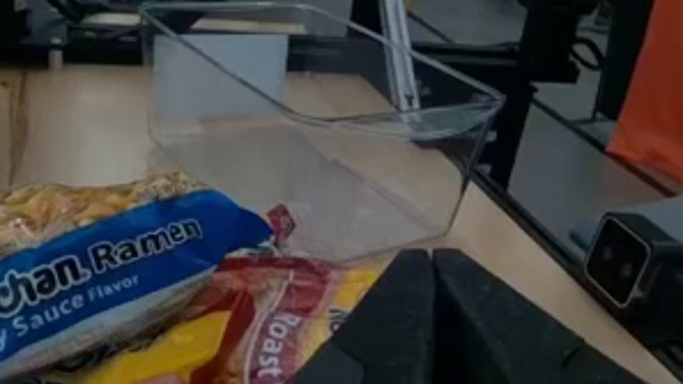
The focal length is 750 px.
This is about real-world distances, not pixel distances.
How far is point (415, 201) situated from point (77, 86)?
346 mm

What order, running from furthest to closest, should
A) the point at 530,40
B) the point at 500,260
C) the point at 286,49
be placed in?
1. the point at 530,40
2. the point at 286,49
3. the point at 500,260

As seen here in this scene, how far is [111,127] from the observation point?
0.586 meters

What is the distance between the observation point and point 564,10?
2.785ft

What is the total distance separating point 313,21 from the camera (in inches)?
26.30

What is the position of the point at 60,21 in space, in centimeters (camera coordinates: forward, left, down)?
(72.3, 27.0, -16.5)

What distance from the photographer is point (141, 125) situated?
59.9 cm

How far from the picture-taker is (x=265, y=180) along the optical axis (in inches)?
18.04

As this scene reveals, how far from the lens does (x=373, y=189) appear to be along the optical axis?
0.431 m

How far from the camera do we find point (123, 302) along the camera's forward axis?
0.235 meters

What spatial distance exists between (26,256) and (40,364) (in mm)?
32

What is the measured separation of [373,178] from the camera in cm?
42.6

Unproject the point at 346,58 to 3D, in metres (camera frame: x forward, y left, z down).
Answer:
(0.676, -0.005, -0.122)

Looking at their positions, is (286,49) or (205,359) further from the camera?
(286,49)

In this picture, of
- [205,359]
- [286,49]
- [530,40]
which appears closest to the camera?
[205,359]

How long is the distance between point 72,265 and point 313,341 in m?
0.089

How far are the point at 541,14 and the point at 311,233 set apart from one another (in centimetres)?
54.0

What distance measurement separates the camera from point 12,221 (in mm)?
236

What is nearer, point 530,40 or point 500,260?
point 500,260

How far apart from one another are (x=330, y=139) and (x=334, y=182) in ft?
0.101

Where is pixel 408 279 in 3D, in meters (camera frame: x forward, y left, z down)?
(0.092, -0.008, 0.011)

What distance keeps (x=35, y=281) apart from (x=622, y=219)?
33.0 centimetres

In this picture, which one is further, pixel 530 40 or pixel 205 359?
pixel 530 40
